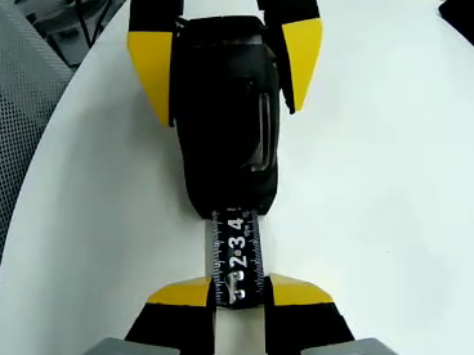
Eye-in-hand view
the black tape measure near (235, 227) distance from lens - 13.1 cm
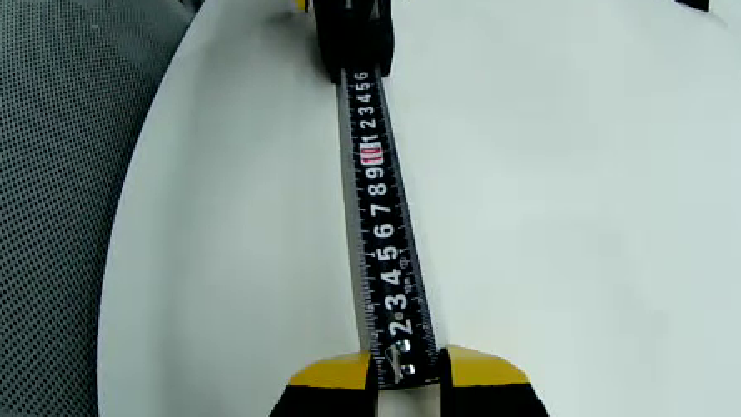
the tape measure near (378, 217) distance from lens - 14.7 cm
